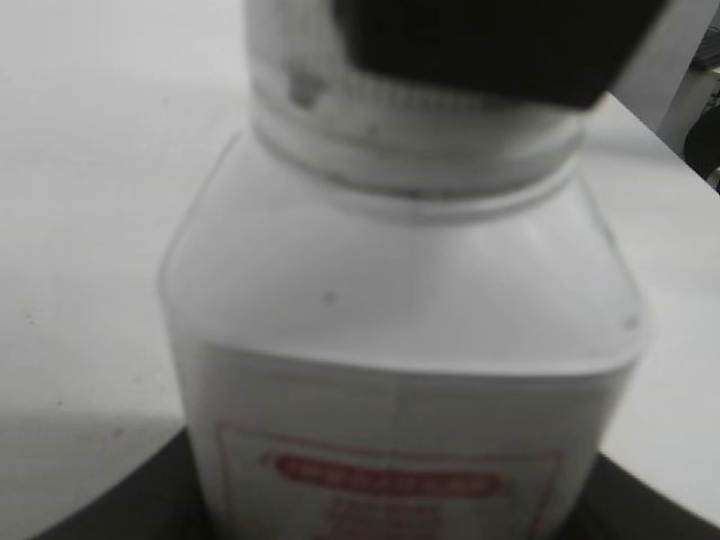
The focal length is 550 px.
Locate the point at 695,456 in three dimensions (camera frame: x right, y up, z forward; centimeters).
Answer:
(10.2, -6.2, 17.0)

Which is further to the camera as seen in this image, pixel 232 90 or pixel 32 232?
pixel 232 90

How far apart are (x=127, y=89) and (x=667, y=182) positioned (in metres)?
0.304

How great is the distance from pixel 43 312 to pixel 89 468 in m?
0.060

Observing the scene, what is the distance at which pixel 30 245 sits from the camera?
0.652 feet

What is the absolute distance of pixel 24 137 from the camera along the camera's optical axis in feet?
0.827

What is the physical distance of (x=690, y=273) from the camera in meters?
0.247

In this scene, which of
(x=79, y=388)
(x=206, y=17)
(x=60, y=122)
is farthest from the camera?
(x=206, y=17)

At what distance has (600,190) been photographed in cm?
29.6

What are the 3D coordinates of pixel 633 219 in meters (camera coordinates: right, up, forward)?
(0.136, 0.016, 0.277)

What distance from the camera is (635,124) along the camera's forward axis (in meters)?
0.377

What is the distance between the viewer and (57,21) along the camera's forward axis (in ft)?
1.198

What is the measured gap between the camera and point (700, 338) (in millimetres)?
214

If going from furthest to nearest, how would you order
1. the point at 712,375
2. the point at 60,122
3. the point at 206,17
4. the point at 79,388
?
1. the point at 206,17
2. the point at 60,122
3. the point at 712,375
4. the point at 79,388

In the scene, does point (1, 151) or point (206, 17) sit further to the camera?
point (206, 17)

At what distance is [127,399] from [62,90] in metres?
0.206

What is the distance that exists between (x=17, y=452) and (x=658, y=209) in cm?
29.2

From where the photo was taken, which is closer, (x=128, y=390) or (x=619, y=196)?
(x=128, y=390)

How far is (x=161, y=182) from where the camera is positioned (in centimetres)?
24.0

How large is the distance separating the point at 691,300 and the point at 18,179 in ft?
0.922

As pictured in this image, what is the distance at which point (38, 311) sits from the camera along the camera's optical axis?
17.6cm

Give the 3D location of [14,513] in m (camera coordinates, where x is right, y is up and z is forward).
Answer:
(-0.080, -0.060, 0.128)

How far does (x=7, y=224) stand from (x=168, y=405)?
10.5 cm
